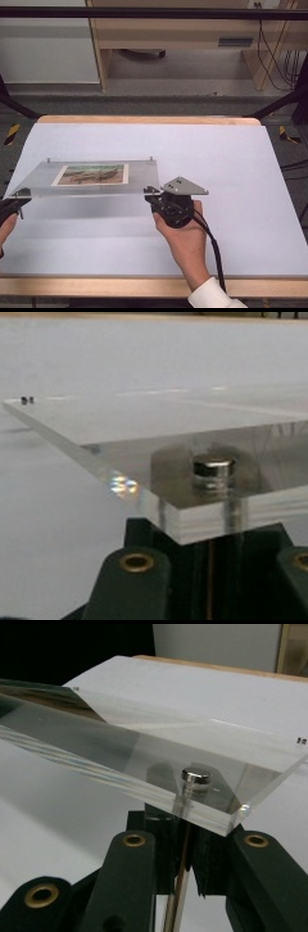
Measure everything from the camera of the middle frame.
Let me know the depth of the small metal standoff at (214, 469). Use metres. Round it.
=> 0.09 metres
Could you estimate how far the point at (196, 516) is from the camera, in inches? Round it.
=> 3 inches
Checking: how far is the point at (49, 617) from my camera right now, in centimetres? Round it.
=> 19 centimetres
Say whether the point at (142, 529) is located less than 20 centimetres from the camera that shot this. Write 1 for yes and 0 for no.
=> 1
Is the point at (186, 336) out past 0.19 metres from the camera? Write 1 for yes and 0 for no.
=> 1
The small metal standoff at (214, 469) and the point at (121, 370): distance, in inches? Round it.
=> 12 inches
